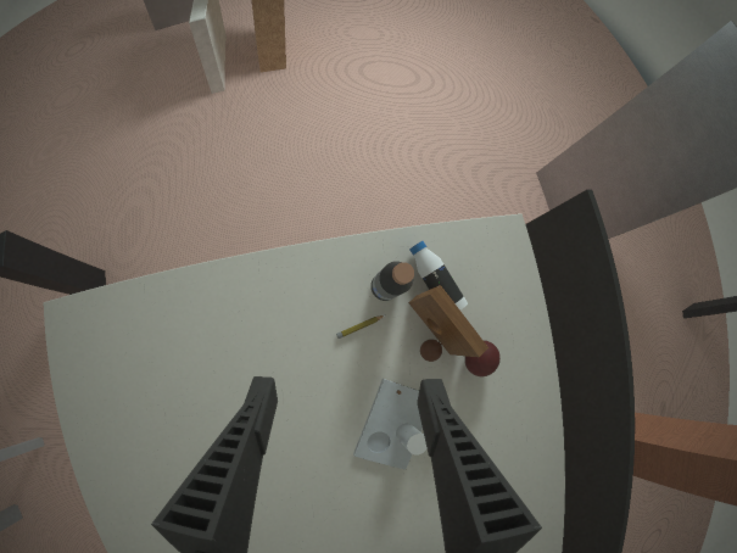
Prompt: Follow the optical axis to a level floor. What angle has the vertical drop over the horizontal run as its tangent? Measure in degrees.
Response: 75°

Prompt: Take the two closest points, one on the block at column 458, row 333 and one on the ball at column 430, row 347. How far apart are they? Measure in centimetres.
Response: 0.8 cm

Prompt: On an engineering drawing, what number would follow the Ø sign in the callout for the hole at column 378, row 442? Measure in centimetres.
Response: 4.1 cm

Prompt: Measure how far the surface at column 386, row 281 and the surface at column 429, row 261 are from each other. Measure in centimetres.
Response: 11.3 cm

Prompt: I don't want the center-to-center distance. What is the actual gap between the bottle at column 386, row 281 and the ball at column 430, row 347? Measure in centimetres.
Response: 9.3 cm

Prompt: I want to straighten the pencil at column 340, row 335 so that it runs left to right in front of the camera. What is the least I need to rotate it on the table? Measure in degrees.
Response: 24°

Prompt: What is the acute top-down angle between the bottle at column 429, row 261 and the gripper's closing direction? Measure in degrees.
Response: 57°

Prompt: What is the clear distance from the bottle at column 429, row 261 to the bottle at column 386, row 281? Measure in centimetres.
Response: 3.6 cm

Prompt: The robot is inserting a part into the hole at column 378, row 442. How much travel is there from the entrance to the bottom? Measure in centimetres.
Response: 0.9 cm

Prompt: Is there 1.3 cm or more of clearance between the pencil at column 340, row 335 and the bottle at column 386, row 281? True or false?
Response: True

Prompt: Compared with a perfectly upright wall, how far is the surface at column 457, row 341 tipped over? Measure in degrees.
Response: 0°

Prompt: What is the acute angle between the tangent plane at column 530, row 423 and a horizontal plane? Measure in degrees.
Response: 0°

